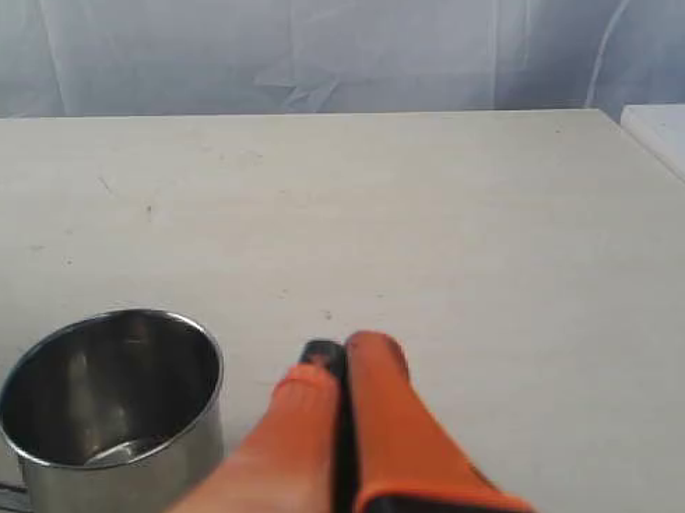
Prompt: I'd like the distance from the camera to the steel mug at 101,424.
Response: 33.0 cm.

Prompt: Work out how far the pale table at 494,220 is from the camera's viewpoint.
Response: 53.8 cm.

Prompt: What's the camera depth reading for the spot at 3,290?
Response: 45.4 cm.

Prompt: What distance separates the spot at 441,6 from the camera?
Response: 68.5 cm.

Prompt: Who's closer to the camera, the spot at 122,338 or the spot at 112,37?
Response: The spot at 122,338.

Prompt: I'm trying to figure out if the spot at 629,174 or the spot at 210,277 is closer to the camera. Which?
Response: The spot at 210,277.

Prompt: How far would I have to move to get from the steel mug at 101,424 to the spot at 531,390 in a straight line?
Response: 22.5 cm.

